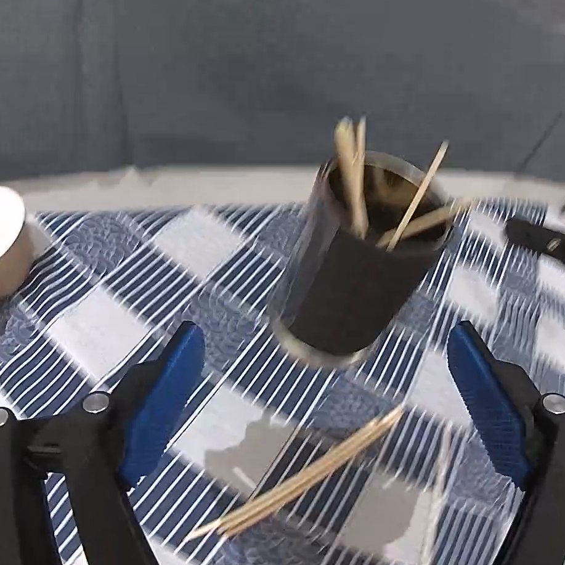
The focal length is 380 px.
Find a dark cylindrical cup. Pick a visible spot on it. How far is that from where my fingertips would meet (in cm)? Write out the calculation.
Where the fingertips would meet: at (323, 326), depth ≈ 13.1 cm
Dark cylindrical cup: at (357, 276), depth ≈ 24.8 cm
Ahead = object depth - fingertip depth = 24.8 - 13.1 = 11.7 cm
Right of the fingertips ≈ 2.2 cm
Down from the fingertips ≈ -0.2 cm
Total distance = √(ahead² + right² + down²) = √(11.7² + 2.2² + (-0.2)²) = 11.9 cm
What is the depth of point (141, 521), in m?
0.187
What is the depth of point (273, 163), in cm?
49.0
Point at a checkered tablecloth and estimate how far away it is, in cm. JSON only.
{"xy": [252, 449], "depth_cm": 25.9}
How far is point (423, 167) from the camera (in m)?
0.592
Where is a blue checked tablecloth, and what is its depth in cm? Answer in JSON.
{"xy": [129, 320], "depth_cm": 30.1}
